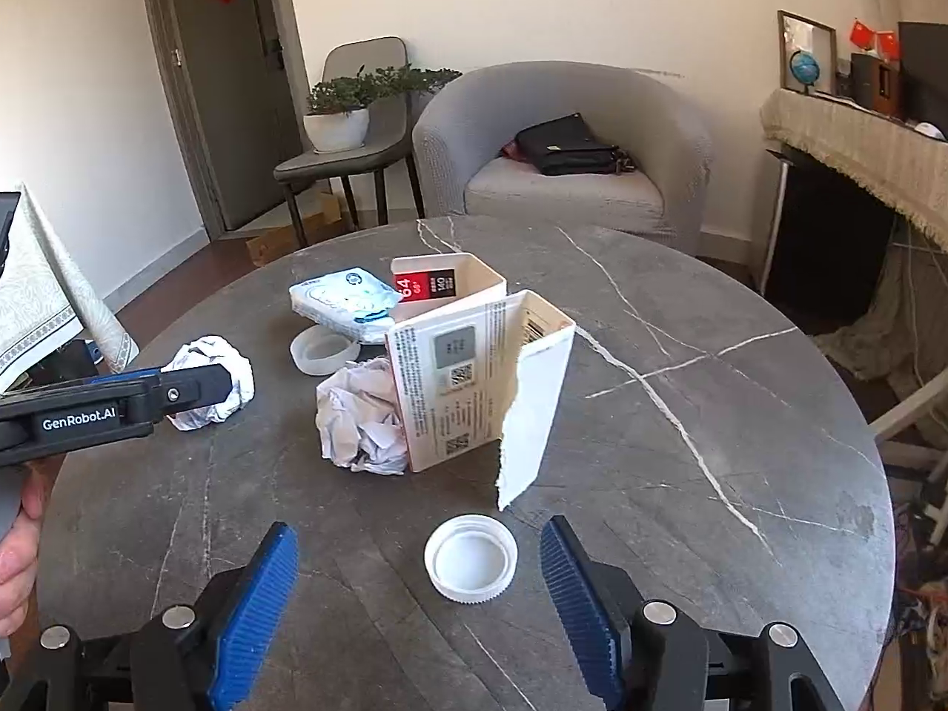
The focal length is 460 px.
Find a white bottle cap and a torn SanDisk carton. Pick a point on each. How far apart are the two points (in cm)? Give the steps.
White bottle cap: at (471, 558), depth ~ 15.2 cm
Torn SanDisk carton: at (464, 380), depth ~ 16.2 cm
Gap in the image plane ~ 6.2 cm
Depth gap = 16.2 - 15.2 = 1.0 cm
Total distance = sqrt(gap in the image plane**2 + depth gap**2) = sqrt(6.2**2 + 1.0**2) = 6.3 cm
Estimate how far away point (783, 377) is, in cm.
19.4
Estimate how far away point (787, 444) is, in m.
0.16
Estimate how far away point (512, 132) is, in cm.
120.4
